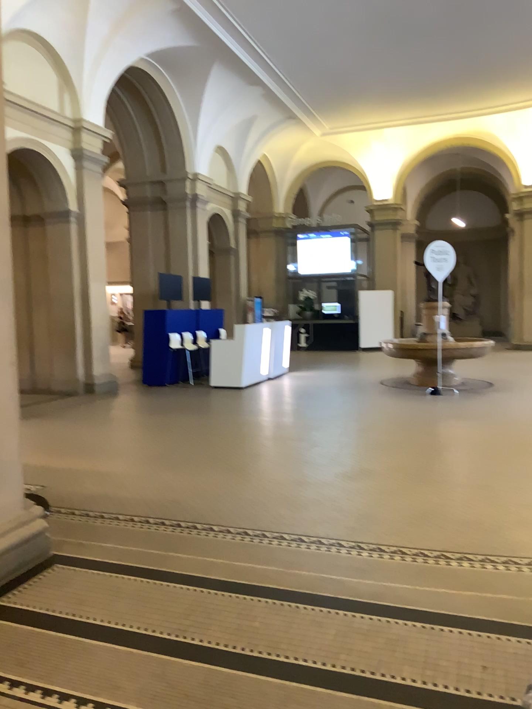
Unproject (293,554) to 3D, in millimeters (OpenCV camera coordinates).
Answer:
(171, 1224, 3490)

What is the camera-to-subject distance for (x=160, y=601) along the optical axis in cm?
294

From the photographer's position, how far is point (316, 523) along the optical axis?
3.95 metres

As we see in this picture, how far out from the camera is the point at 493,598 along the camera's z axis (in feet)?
9.43

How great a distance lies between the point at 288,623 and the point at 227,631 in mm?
284

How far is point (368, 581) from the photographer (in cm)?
311

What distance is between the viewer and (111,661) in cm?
243

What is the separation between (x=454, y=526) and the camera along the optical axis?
3.81 meters

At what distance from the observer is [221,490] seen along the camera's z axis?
15.0ft

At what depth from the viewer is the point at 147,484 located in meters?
4.67

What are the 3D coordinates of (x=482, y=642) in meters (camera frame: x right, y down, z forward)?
(0.92, 1.26, 2.51)

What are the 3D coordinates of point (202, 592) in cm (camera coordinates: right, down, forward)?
(-32, 126, 303)

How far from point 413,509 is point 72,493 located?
8.29 feet

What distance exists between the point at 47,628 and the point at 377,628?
1.50 meters

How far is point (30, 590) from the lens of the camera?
10.1ft
